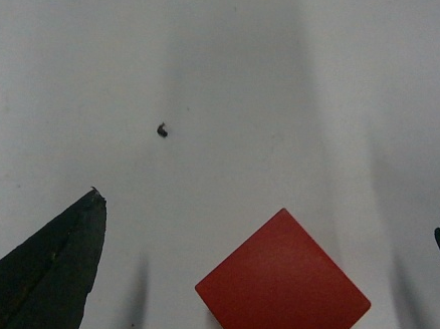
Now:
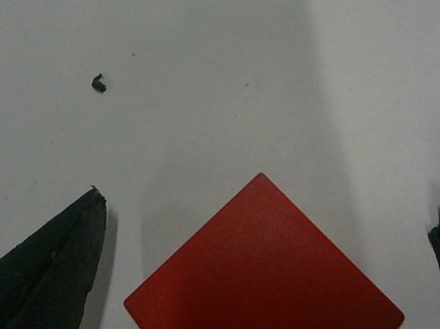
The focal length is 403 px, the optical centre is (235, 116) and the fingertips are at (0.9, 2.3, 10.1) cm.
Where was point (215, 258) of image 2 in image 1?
[251, 267]
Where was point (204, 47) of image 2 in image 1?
[240, 109]
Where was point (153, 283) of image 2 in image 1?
[212, 277]
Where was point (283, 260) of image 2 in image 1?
[297, 270]
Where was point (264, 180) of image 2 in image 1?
[285, 212]
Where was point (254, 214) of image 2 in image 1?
[278, 237]
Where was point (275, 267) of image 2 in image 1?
[291, 271]
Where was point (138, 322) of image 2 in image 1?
[204, 301]
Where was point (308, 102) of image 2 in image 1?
[317, 153]
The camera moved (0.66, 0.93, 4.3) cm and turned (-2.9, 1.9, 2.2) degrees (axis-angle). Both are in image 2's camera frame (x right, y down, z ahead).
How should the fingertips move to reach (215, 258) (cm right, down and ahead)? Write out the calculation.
Match in image 1: (251, 267)
Lens distortion: small
With the camera's turn undone = (251, 267) rotated by (2.9, -1.9, -2.2) degrees = (243, 244)
Disparity in x = 243 - 215 = 28 px
Pixels from centre = 243 - 235 = 8 px
Depth = (focal length * move right - pixels from centre * move ahead) / disparity = (403 * 0.66 - 8 * 4.3) / 28 = (265.98 - 34.4) / 28 = 231.58 / 28 = 8.3 cm
Right of the camera = (x - centre x) * depth / focal length = (215 - 235) * 8.3 / 403 = -0.4 cm
Down from the camera = (y - centre y) * depth / focal length = (258 - 116) * 8.3 / 403 = 2.9 cm
Offset = (right, down, depth) - fingertips = (-0.4, 2.9, 8.3) - (0.9, 2.3, 10.1) = (-1.3, 0.6, -1.8) cm
Is that point where the fingertips would close? yes
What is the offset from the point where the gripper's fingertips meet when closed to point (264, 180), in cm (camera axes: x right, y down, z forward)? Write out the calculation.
Match in image 1: (285, 212)
Lens distortion: small
With the camera's turn undone = (285, 212) rotated by (2.9, -1.9, -2.2) degrees = (274, 189)
Disparity in x = 274 - 264 = 10 px
Pixels from centre = 274 - 235 = 39 px
Depth = (focal length * move right - pixels from centre * move ahead) / disparity = (403 * 0.66 - 39 * 4.3) / 10 = (265.98 - 167.7) / 10 = 98.28 / 10 = 9.8 cm
Right of the camera = (x - centre x) * depth / focal length = (264 - 235) * 9.8 / 403 = 0.7 cm
Down from the camera = (y - centre y) * depth / focal length = (180 - 116) * 9.8 / 403 = 1.6 cm
Offset = (right, down, depth) - fingertips = (0.7, 1.6, 9.8) - (0.9, 2.3, 10.1) = (-0.2, -0.7, -0.3) cm
Is that point where the fingertips would close? yes
